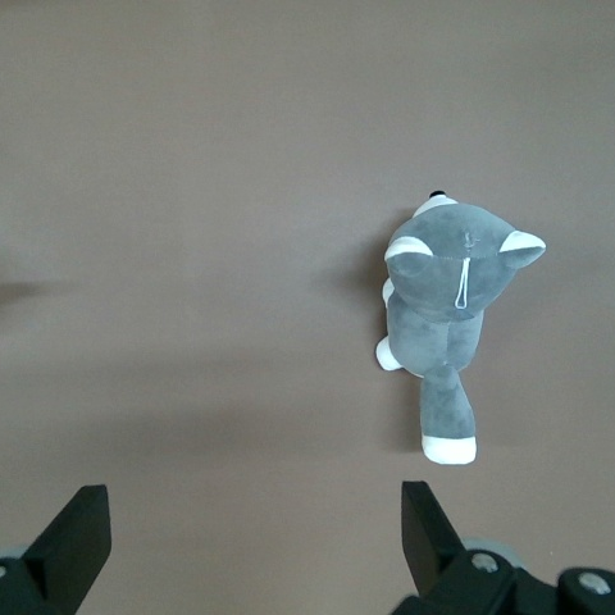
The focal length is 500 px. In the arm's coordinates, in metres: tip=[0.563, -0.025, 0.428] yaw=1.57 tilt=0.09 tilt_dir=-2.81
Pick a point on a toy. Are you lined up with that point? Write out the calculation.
Toy: pixel (452, 259)
Where the gripper would land: (287, 349)
Gap right in the picture ~ 0.149 m
Gap up in the picture ~ 0.094 m
Picture right, in the arm's axes = (cos(yaw), sin(yaw)) = (cos(1.57), sin(1.57)) = (0.001, 1.000)
Picture up, in the arm's axes = (-sin(yaw), cos(yaw)) = (-1.000, 0.001)
Move = gap right * picture right + gap up * picture up = 0.149 * (0.001, 1.000) + 0.094 * (-1.000, 0.001) = (-0.094, 0.149) m
Target = tip + move = (0.563, -0.025) + (-0.094, 0.149) = (0.469, 0.124) m
Length of the move = sqrt((-0.094)**2 + 0.149**2) = 0.176 m
Lined up (within 0.02 m)? 0.176 >= 0.02, so no
